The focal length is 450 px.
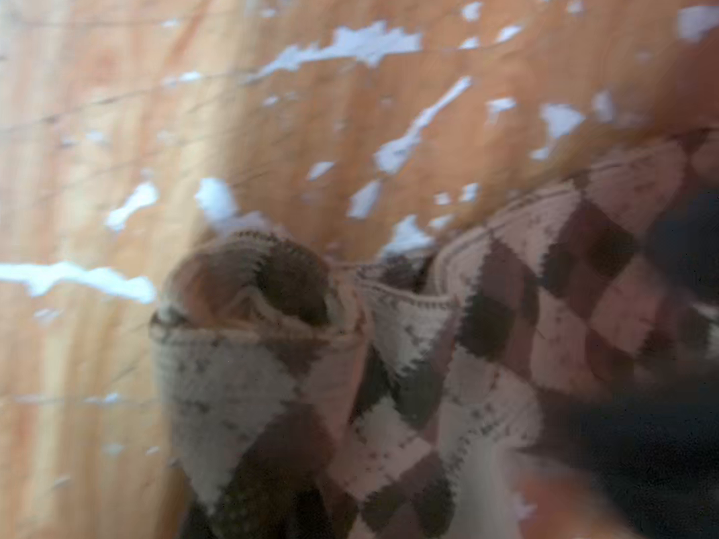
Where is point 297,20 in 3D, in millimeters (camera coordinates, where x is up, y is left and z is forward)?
(47, 12, 86)

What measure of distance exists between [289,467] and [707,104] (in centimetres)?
15.9

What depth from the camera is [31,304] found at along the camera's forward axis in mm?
76

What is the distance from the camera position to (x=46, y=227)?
2.89 inches

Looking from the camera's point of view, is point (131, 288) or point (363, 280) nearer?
point (131, 288)

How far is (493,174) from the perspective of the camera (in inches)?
4.87

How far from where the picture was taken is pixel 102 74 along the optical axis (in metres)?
0.07

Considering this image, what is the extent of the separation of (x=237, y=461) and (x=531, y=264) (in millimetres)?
91

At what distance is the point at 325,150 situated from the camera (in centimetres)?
9.8

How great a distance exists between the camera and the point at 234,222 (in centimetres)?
9.2

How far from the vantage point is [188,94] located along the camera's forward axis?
0.08 m

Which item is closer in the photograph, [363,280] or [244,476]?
[244,476]

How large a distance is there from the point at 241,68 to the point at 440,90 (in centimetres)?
4.8

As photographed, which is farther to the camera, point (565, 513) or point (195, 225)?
point (565, 513)

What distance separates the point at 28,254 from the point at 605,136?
5.78 inches

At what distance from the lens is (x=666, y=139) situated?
148mm

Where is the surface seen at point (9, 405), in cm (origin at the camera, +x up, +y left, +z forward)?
(-2.6, 6.9, 7.9)

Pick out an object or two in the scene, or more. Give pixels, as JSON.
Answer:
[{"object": "argyle sock", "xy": [495, 325]}]
